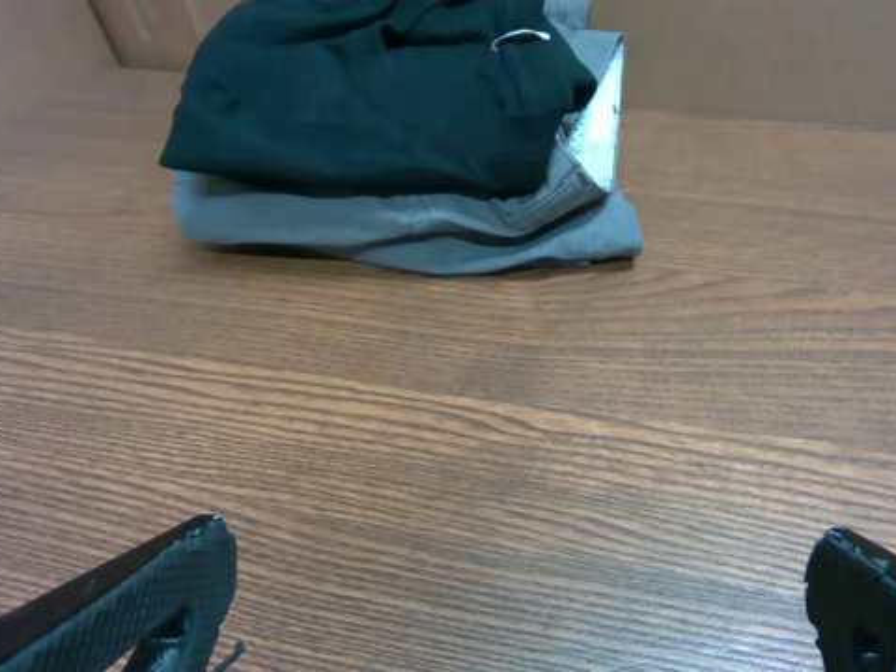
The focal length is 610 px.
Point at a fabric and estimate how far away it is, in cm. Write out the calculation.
Location: (351, 96)
Edges: (182, 98), (588, 98)
Size in the image = 588 - 182 = 406 px
Physical size ~ 21.6 cm
Distance from the camera = focal length * physical size / size in the image = 610 * 21.6 / 406 = 32.5 cm
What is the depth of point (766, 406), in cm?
28.1
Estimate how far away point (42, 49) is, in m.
0.537
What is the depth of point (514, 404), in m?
0.280
